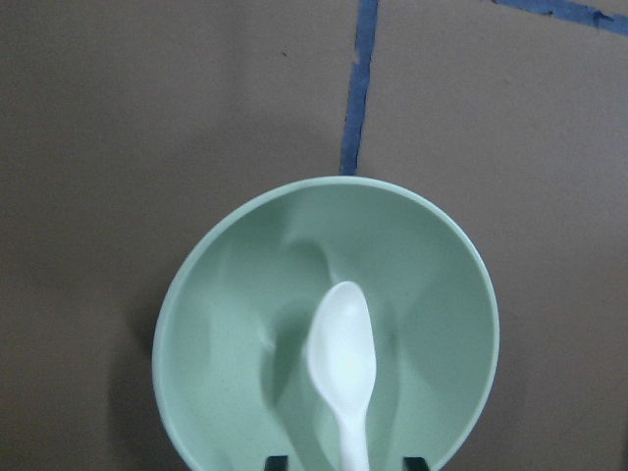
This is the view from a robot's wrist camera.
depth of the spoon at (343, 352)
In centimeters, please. About 18.6 centimetres.
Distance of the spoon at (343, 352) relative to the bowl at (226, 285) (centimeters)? ~5.7 centimetres
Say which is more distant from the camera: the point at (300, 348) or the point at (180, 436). The farther one is the point at (300, 348).
